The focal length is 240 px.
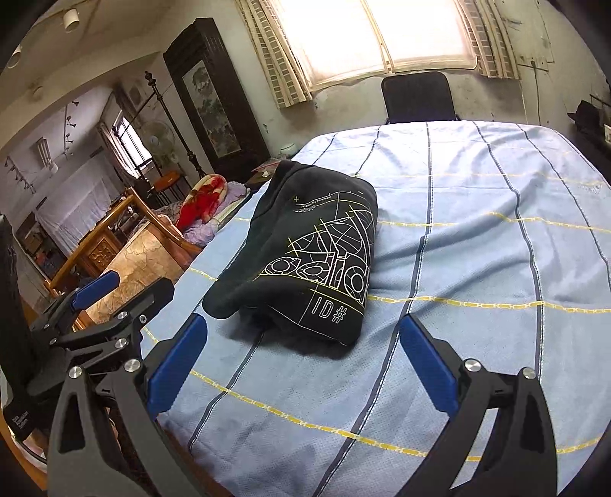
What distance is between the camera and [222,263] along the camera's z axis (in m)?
0.428

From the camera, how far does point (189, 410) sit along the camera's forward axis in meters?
0.222

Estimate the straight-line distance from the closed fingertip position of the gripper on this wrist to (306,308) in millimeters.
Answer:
91

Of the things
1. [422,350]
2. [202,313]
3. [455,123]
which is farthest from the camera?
[455,123]

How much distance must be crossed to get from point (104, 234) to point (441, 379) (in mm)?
1070

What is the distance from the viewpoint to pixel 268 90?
1444mm

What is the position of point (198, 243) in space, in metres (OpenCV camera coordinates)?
(-0.678, -0.050, 1.437)

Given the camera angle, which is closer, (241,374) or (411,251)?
(241,374)

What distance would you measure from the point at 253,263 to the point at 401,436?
0.812 ft

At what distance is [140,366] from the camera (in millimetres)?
63

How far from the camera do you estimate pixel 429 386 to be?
0.076 m

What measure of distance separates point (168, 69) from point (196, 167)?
1.089 meters

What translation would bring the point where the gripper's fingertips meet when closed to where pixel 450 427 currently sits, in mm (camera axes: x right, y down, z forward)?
(39, 12, -88)

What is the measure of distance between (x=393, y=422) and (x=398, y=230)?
0.834 ft

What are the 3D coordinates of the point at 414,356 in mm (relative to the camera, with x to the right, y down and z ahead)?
(53, 50, 95)

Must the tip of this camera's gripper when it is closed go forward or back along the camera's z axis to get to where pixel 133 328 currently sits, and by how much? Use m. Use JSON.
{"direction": "back", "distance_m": 0.022}

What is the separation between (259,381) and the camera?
0.233 metres

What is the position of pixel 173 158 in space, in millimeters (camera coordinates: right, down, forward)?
(-1462, -1056, 2244)

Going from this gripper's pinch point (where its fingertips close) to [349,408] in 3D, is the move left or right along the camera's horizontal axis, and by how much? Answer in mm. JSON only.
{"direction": "right", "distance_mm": 41}

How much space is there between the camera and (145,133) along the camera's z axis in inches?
82.41

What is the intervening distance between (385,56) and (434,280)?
1.374 metres

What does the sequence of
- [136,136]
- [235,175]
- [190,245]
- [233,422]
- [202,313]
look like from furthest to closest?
[136,136]
[235,175]
[190,245]
[202,313]
[233,422]

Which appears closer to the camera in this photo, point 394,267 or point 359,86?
point 394,267

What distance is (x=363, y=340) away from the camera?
0.230 m

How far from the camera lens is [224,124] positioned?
5.331 ft

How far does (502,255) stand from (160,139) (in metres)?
2.888
